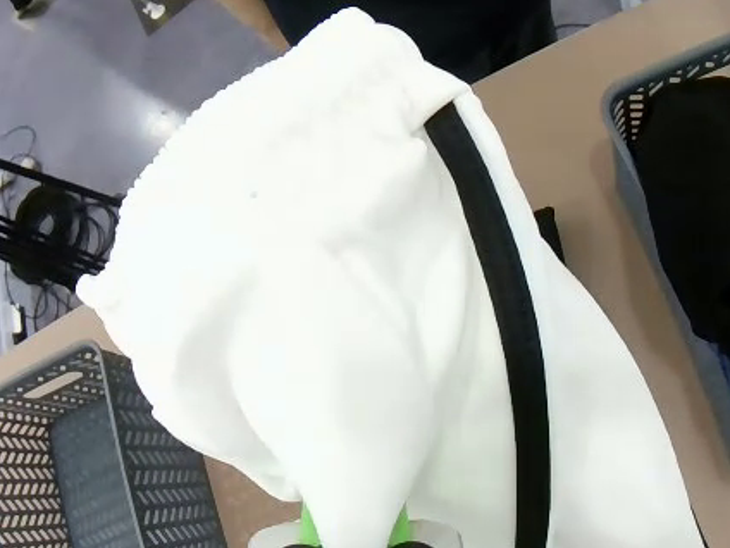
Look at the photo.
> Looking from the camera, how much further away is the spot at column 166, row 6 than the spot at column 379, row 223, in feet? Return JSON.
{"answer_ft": 6.2}
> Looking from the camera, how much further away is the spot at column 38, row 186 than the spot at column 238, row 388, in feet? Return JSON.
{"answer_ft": 6.2}
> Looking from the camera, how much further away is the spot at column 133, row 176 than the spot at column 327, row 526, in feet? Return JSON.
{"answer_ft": 5.8}
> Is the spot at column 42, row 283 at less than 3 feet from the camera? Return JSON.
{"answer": false}
